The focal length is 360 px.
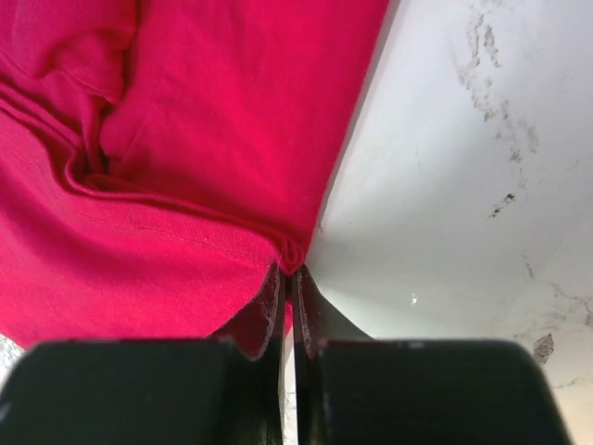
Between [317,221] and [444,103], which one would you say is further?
[317,221]

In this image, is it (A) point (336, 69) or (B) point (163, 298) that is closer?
(A) point (336, 69)

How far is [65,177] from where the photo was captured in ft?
0.555

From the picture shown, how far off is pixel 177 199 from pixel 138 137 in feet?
0.103

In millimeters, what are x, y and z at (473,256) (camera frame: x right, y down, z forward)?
(60, 11, 120)

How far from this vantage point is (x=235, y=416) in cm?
4.2

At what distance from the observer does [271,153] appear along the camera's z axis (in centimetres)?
13.2

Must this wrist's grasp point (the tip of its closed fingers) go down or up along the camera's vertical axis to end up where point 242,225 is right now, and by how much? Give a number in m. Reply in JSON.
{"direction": "up", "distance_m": 0.020}

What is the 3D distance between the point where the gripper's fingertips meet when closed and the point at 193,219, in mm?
47

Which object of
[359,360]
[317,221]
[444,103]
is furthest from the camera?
[317,221]

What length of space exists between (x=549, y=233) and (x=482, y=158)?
3.0 centimetres

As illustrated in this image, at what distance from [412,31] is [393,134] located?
0.030m

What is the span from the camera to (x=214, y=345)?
35mm

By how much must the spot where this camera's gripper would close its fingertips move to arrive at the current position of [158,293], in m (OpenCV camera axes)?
(-0.067, 0.015, 0.034)

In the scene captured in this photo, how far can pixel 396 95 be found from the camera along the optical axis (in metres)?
0.110

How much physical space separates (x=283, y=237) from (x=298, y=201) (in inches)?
0.63

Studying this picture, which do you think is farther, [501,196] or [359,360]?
[501,196]

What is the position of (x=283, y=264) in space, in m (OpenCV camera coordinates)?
(-0.005, 0.016, 0.145)

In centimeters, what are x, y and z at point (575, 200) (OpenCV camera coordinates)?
(8.0, -0.6, 10.2)

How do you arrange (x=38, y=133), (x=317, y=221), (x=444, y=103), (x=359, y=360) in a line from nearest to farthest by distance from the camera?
(x=359, y=360) < (x=444, y=103) < (x=317, y=221) < (x=38, y=133)

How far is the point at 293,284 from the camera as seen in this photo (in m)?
0.124

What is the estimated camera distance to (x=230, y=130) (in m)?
0.136

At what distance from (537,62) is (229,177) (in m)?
0.105

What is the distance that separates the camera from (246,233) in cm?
14.5

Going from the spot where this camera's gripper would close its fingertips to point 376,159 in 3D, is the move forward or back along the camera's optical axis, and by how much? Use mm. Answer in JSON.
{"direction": "back", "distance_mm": 28}

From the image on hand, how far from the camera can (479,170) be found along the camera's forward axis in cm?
10.9

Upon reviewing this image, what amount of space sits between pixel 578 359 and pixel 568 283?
0.029 meters
